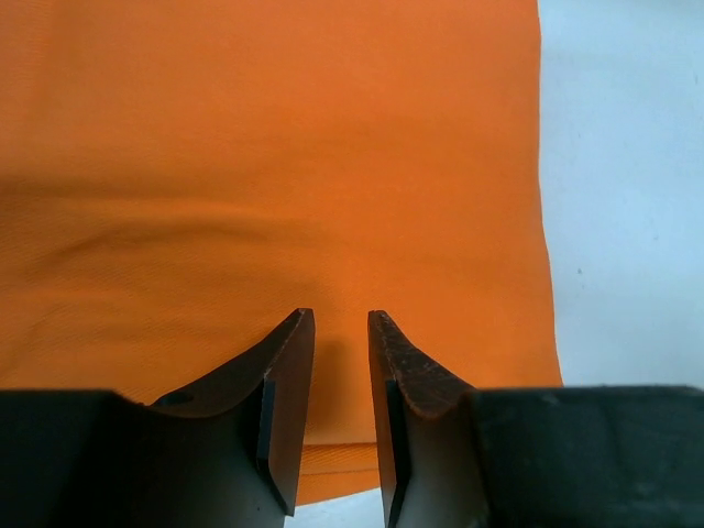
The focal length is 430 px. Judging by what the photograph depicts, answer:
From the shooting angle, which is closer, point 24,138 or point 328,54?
point 24,138

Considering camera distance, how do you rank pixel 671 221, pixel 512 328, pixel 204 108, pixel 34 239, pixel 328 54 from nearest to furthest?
1. pixel 34 239
2. pixel 204 108
3. pixel 328 54
4. pixel 512 328
5. pixel 671 221

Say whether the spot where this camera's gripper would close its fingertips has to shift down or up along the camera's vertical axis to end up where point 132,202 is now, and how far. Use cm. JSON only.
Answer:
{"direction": "up", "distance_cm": 3.9}

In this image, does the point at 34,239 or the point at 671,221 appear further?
the point at 671,221

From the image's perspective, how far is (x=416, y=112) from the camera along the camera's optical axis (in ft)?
0.655

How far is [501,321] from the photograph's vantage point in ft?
0.701

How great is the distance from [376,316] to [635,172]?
11.46 inches

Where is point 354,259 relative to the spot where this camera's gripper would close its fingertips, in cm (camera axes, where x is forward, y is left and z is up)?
(3.2, -0.6, 2.1)

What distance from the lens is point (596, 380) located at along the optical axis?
11.10 inches

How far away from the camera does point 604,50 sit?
0.319 m

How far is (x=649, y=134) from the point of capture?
0.334 m

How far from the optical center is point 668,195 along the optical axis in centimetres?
33.7

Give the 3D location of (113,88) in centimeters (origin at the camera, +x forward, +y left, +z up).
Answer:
(15.3, 8.7, 6.5)

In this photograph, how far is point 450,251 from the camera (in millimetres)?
201

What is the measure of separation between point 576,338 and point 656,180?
0.509ft

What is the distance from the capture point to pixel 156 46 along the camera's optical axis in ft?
0.527

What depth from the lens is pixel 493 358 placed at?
0.210 meters

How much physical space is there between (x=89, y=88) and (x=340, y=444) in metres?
0.164

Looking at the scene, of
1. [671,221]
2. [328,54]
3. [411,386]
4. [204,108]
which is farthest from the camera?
[671,221]

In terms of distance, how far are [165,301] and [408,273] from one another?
10.0 centimetres

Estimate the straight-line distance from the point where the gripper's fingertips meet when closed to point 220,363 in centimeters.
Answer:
4.7

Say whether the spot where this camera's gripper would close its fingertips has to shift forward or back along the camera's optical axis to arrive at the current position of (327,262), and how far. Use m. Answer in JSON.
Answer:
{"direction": "forward", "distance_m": 0.027}

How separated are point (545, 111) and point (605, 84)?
0.074m

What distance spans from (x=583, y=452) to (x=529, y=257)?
0.694ft

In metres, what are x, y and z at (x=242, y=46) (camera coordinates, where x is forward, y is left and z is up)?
(0.174, 0.046, 0.091)

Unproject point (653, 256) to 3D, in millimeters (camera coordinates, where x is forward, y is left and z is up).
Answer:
(321, -225, 10)

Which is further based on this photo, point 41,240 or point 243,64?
point 243,64
